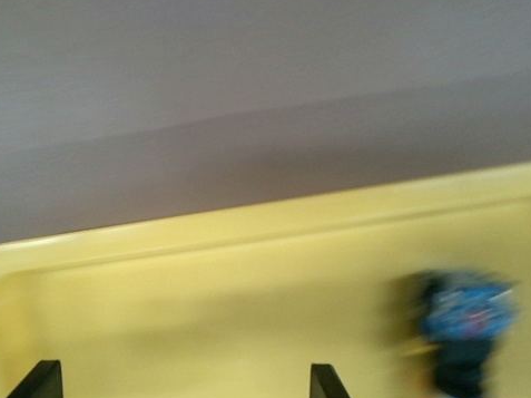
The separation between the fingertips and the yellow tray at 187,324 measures 7.1 cm.
